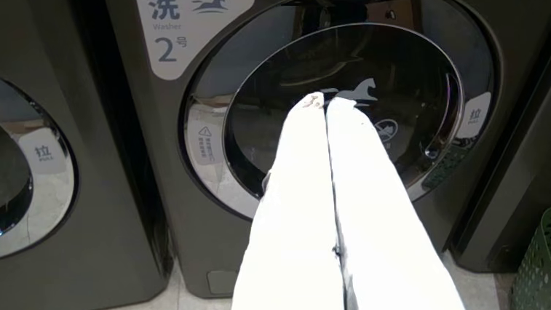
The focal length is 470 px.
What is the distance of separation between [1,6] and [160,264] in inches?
28.64

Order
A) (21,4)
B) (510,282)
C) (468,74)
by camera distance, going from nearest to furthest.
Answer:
(21,4) < (468,74) < (510,282)

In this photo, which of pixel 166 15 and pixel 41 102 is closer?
pixel 166 15

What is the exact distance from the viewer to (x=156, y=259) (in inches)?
44.73

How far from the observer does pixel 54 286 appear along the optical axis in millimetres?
1074

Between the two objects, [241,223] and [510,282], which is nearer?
[241,223]

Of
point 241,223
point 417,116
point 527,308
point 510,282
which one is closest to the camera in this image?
point 417,116

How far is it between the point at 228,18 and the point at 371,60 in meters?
0.24

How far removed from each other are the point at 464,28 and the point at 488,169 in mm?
453

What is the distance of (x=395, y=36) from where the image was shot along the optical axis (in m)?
0.70

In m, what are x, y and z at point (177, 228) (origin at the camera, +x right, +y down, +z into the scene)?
(-0.202, 0.152, 0.993)

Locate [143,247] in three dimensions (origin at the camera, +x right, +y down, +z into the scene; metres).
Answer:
(-0.290, 0.204, 1.057)

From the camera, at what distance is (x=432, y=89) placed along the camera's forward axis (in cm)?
79.4

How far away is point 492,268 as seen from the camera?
4.074ft

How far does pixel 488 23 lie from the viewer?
27.39 inches

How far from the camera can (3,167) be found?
806 mm

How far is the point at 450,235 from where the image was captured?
115.6cm

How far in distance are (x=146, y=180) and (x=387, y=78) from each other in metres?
0.54

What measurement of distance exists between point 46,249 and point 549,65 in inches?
39.79

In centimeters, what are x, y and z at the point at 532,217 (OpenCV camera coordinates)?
(58.5, 14.1, 107.5)

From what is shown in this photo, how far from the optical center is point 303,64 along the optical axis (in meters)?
0.72

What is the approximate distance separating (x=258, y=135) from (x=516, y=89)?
1.491ft

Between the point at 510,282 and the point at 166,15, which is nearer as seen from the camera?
the point at 166,15
